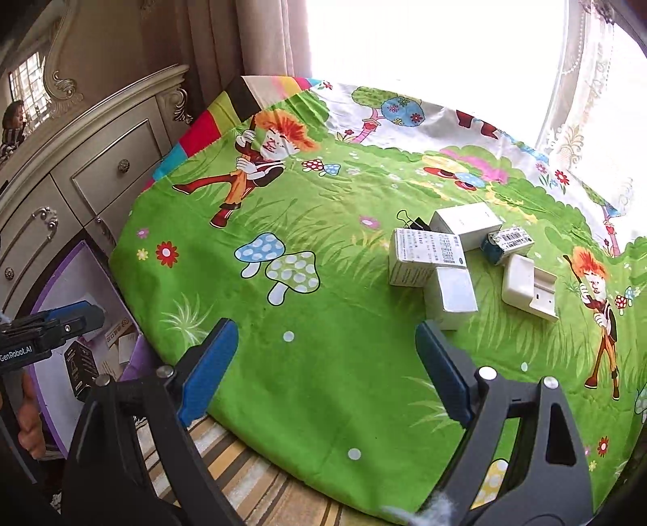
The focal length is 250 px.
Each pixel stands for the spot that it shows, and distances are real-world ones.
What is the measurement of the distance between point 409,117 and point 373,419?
546 mm

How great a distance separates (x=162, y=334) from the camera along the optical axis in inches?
7.54

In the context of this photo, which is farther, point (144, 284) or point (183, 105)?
point (183, 105)

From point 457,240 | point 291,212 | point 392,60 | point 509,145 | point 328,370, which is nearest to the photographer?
point 328,370

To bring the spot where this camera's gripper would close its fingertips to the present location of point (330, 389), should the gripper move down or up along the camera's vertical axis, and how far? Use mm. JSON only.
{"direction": "down", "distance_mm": 71}

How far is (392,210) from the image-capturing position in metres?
0.305

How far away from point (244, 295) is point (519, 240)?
31.5 cm

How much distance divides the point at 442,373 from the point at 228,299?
202 millimetres

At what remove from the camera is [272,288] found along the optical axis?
9.13 inches

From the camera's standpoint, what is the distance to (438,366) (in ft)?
0.269

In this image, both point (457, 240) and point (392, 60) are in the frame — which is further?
point (392, 60)

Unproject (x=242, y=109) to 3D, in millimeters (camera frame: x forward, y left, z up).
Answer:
(356, 144, 242)

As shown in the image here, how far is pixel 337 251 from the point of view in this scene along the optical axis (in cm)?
26.1

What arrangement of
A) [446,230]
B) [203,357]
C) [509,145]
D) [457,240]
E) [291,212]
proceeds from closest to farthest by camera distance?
[203,357]
[457,240]
[446,230]
[291,212]
[509,145]

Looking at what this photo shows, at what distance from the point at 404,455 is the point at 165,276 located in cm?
28.5

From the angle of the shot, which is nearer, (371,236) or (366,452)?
(366,452)

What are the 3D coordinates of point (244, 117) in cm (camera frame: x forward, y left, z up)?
(36.4, 14.1, 22.9)

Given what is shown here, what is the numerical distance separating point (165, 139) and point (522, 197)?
0.749 m

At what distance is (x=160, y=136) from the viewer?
427mm

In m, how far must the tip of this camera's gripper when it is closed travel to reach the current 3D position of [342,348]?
0.080

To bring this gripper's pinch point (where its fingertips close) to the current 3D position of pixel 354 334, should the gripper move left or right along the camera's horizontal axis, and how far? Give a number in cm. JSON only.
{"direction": "right", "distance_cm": 2.2}

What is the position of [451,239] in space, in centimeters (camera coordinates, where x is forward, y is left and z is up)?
(21.9, -12.0, 1.2)

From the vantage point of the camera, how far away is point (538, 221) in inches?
11.81

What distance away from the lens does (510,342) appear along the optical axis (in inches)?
7.26

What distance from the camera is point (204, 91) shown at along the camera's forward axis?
416 millimetres

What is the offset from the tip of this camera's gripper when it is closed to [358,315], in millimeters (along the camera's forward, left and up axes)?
(85, -26, -20)

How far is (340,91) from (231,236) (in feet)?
1.498
